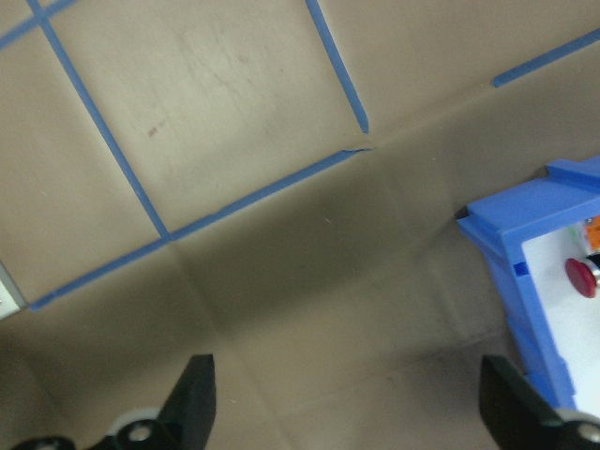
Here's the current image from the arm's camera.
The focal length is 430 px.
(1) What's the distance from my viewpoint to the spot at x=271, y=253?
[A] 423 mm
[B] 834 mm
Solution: A
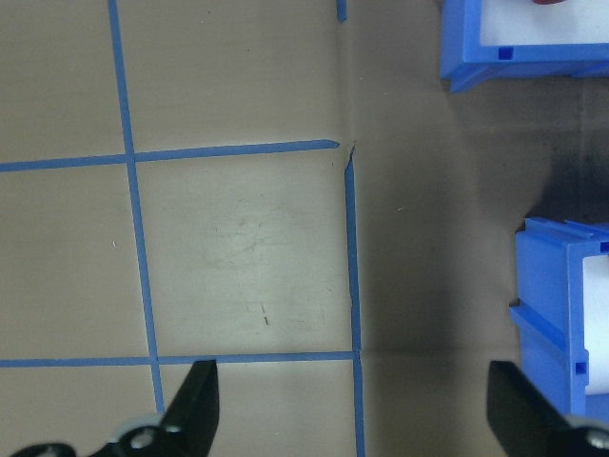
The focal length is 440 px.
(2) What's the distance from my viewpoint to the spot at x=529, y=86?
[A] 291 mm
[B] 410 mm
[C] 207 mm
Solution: B
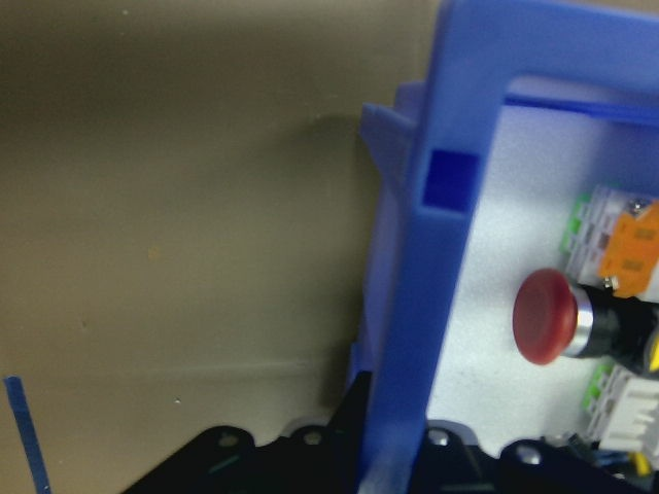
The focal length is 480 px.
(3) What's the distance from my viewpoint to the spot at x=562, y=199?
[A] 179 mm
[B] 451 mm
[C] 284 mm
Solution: A
